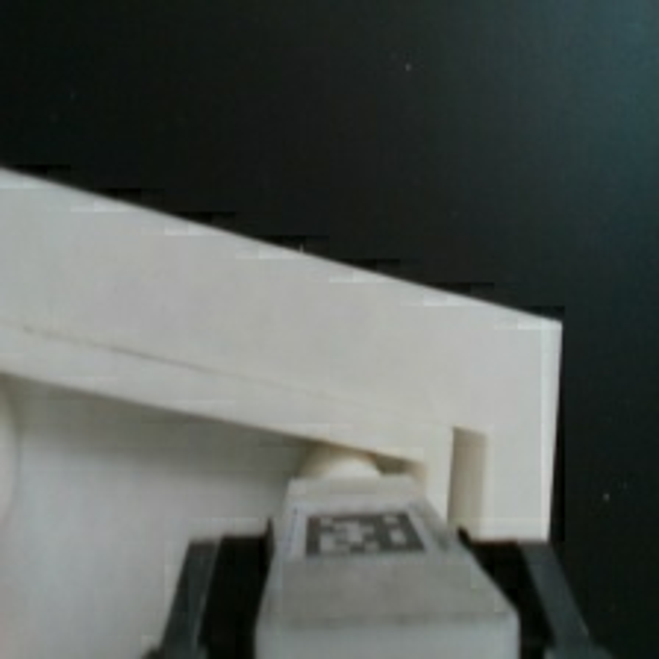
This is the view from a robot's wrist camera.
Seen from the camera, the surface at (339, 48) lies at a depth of 147 millimeters.
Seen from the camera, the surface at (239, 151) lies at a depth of 144 millimeters.
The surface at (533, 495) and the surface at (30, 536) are 145 millimeters apart.
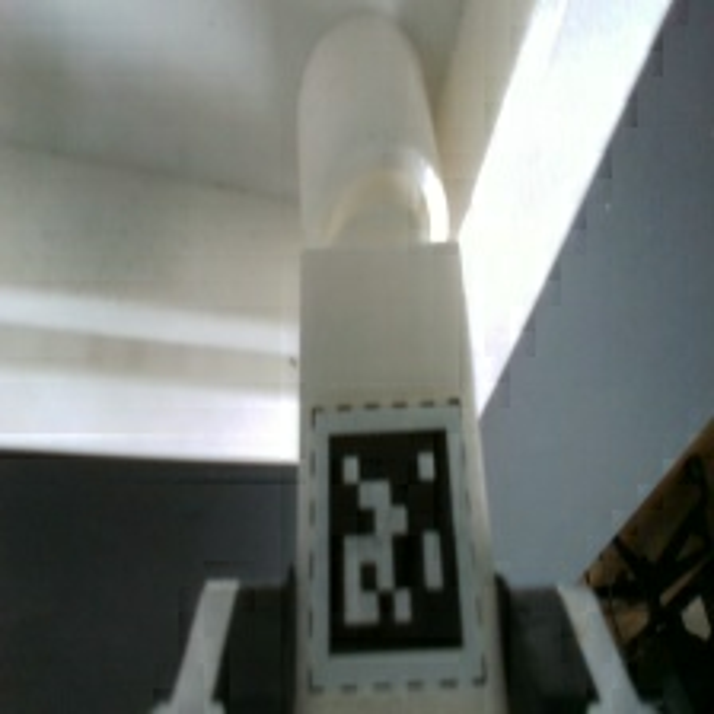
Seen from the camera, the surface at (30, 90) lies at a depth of 118 millimeters.
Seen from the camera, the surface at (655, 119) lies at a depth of 151 millimeters.
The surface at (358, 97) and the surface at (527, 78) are 35 millimeters apart.
